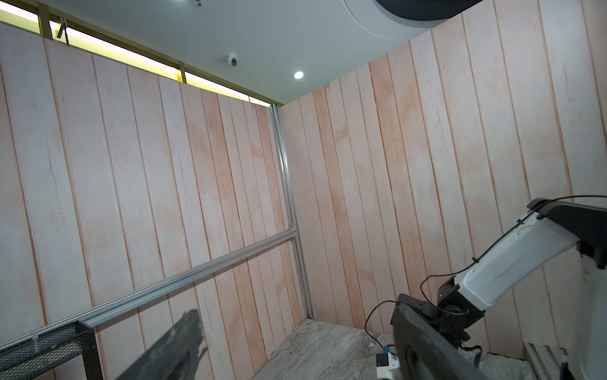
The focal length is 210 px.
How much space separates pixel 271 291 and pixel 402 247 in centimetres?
51.1

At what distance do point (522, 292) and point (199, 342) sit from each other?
853 millimetres

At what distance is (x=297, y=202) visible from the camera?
0.977 meters

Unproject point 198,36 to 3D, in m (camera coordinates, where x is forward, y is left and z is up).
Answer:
(1.771, 0.834, 1.230)

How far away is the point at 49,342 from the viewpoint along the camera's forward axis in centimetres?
35.3

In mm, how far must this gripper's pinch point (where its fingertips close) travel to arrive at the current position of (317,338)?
841

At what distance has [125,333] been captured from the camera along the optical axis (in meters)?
0.476

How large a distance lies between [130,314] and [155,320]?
0.188 ft

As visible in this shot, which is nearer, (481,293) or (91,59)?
(481,293)

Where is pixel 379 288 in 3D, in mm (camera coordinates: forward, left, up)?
(804, -308, -332)

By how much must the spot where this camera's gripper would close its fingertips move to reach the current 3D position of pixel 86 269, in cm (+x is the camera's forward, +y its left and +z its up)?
(34.5, 43.9, -9.3)

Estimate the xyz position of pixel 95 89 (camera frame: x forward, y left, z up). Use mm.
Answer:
(496, 474, 230)

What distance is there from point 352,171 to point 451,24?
496mm

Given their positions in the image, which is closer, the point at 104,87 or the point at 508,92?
the point at 104,87

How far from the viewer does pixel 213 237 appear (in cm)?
68.0

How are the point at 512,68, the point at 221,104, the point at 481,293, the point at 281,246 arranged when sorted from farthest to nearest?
the point at 281,246, the point at 221,104, the point at 512,68, the point at 481,293

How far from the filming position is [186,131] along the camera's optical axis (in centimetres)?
66.1

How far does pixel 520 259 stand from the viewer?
35.8cm

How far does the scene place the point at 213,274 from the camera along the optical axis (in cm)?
66.1

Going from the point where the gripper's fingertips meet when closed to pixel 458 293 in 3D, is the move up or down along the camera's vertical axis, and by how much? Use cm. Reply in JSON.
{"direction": "down", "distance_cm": 12.5}

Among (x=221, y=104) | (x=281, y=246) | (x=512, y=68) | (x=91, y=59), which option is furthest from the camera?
(x=281, y=246)

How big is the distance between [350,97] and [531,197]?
0.603 m

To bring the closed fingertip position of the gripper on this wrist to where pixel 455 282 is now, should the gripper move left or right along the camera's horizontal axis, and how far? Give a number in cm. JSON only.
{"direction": "right", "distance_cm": 31.2}

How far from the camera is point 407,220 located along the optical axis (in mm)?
737

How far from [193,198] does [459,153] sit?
817 millimetres

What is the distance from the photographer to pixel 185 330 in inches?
3.15

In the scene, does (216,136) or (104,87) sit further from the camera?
(216,136)
